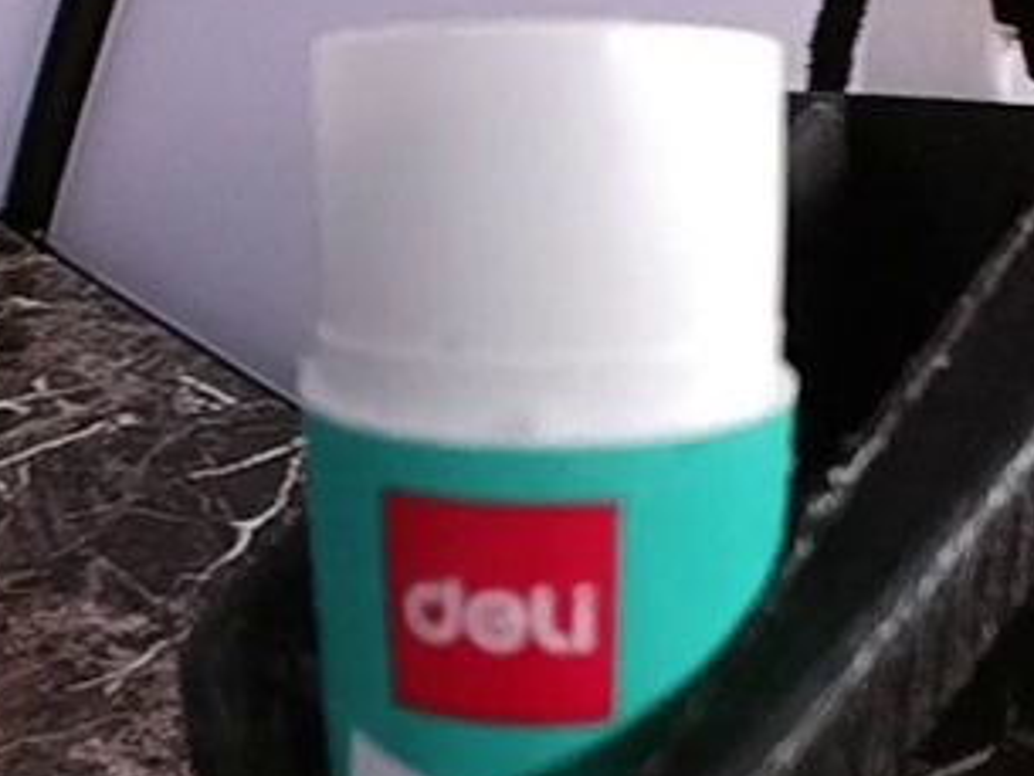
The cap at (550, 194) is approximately 2.0 cm in width.
